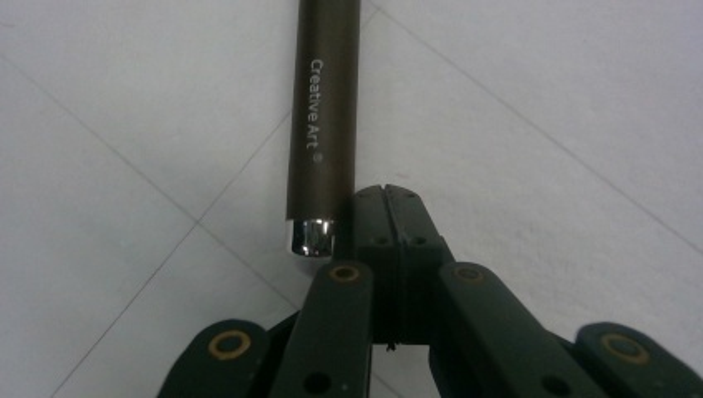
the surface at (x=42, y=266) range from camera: 0.119 metres
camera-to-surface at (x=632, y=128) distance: 0.114 metres
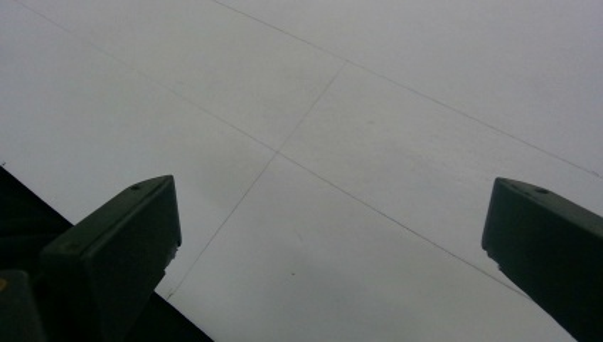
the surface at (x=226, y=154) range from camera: 0.208 metres
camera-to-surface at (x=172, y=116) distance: 0.222 metres
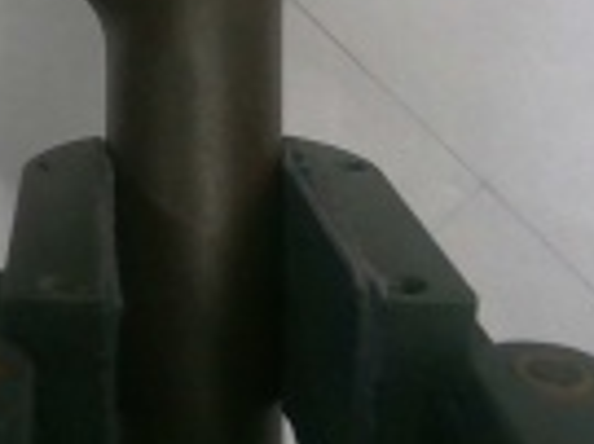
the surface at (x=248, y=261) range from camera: 0.090 metres
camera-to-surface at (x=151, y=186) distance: 0.087 metres
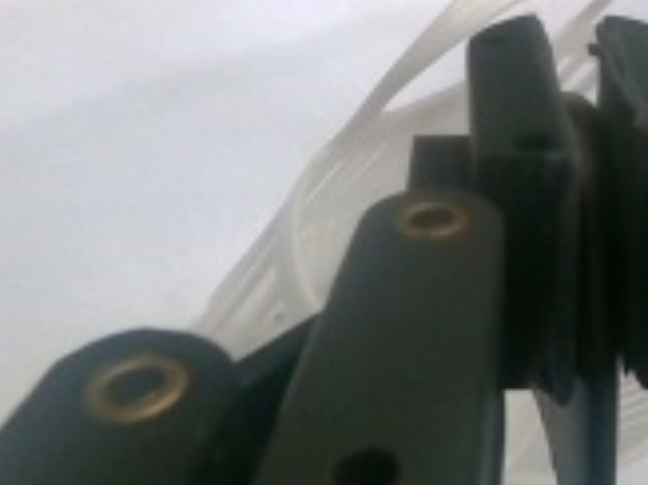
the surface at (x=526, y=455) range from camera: 0.272 metres
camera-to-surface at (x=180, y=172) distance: 0.271 metres
